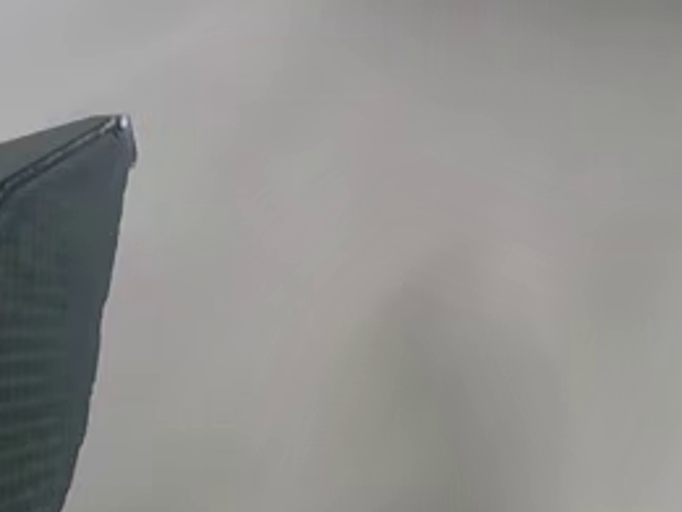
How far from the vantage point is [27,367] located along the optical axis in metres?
0.08

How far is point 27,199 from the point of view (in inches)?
3.03

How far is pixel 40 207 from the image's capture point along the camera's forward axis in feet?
0.26

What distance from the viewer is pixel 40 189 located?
8.0 centimetres

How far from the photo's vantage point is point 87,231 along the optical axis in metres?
0.09

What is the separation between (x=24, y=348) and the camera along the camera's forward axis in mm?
76
